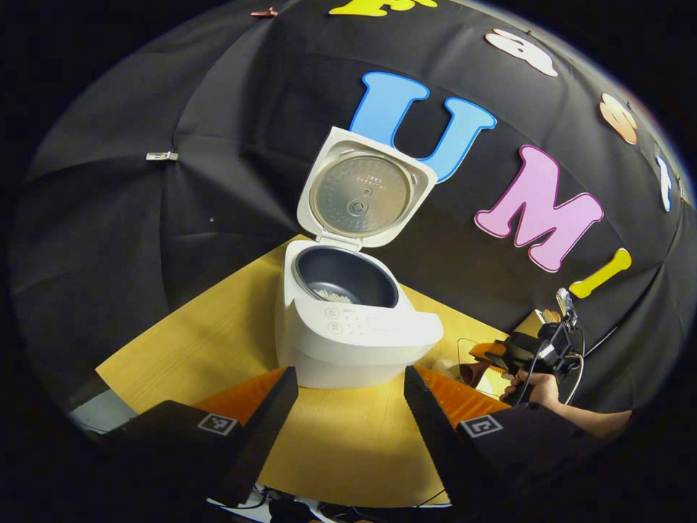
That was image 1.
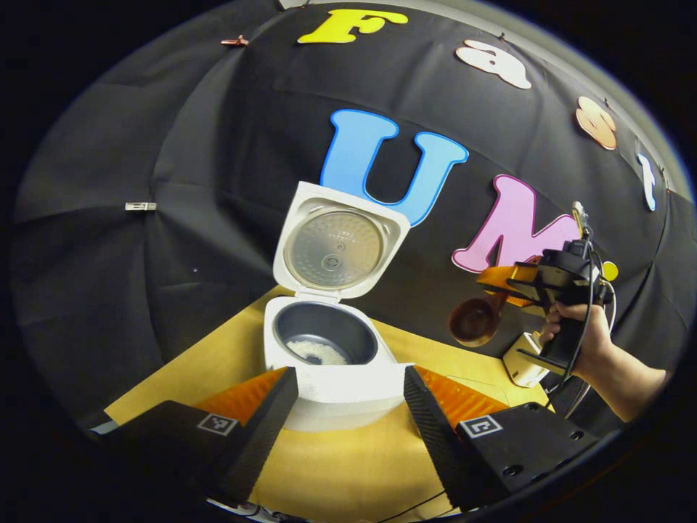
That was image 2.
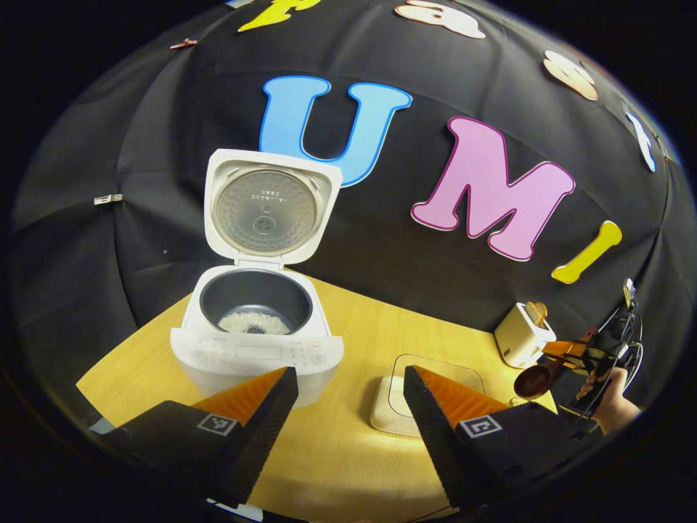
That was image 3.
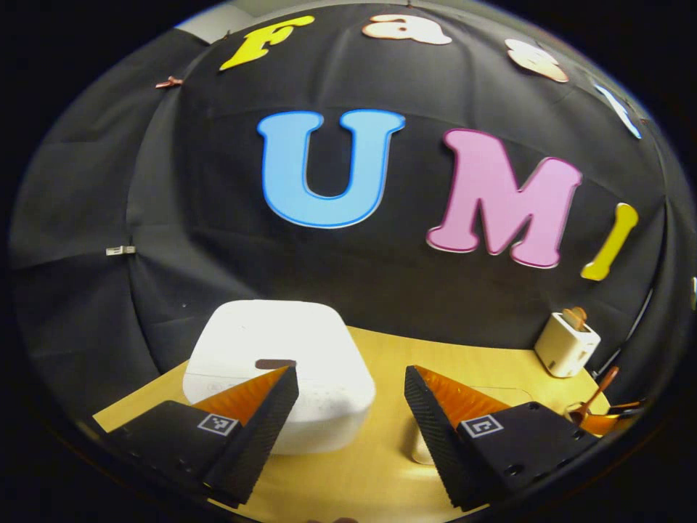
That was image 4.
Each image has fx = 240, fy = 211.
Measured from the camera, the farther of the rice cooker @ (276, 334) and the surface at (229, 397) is the rice cooker @ (276, 334).
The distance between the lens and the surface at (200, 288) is 66.0 centimeters.
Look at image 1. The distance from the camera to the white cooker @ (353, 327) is 25.3 centimeters.
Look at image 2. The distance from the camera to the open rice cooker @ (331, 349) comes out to 50.0 centimeters.
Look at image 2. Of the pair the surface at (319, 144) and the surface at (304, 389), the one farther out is the surface at (319, 144).
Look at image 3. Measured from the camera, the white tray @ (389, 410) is 32.3 centimeters away.
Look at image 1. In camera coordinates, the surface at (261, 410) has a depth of 8.4 centimeters.
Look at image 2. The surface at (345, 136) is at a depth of 48.1 centimeters.
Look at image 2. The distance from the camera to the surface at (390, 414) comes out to 39.7 centimeters.
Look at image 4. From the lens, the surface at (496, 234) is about 43.5 centimeters away.
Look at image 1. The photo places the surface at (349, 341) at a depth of 23.8 centimeters.
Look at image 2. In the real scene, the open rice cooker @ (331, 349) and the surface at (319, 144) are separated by 55.3 centimeters, point to point.
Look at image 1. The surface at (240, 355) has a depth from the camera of 33.1 centimeters.
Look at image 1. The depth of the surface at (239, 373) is 30.0 centimeters.
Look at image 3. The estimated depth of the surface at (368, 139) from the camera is 42.0 centimeters.
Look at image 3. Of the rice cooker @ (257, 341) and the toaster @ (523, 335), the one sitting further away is the toaster.
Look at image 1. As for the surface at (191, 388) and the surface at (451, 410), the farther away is the surface at (191, 388).
